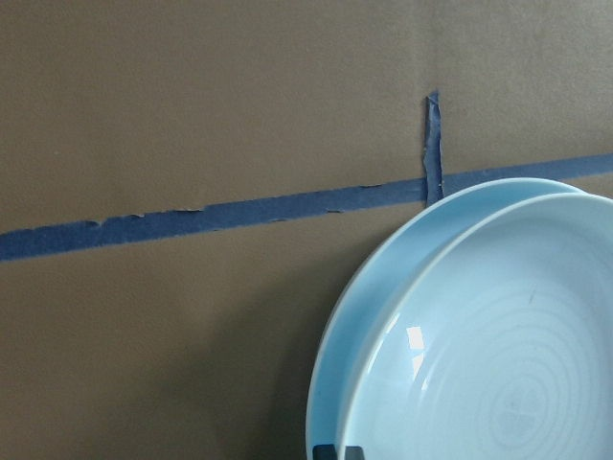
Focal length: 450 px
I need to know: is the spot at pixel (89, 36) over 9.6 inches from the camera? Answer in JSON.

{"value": false}

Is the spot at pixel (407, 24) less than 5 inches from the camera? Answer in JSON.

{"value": false}

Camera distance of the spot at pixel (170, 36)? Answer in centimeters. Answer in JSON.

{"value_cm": 15.4}

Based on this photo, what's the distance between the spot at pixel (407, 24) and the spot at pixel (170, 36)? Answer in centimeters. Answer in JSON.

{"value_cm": 9.2}

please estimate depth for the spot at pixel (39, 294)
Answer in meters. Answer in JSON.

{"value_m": 0.150}

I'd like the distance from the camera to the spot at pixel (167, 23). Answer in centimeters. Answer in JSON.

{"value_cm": 15.3}

